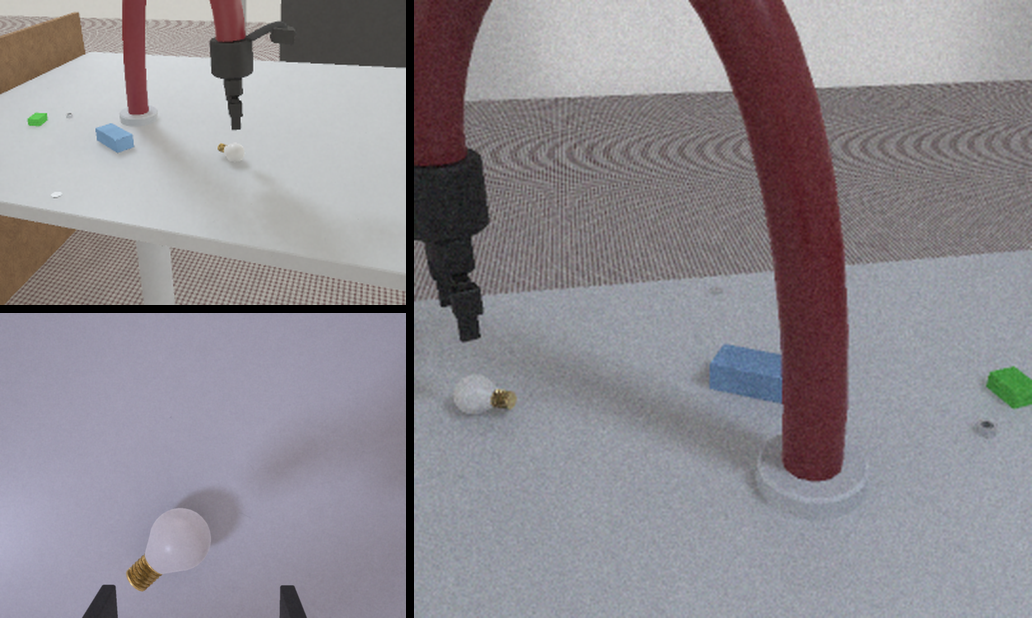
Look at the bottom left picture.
is the bulb located at (171,547) further away than 4 inches from cam
1. Yes
2. No
1
is the point at (400,476) further away than 5 inches from cam
1. No
2. Yes
2
is the point at (89,414) further away than 4 inches from cam
1. Yes
2. No
1
is the point at (307,378) further away than 5 inches from cam
1. No
2. Yes
2
is the point at (32,436) further away than 4 inches from cam
1. No
2. Yes
2
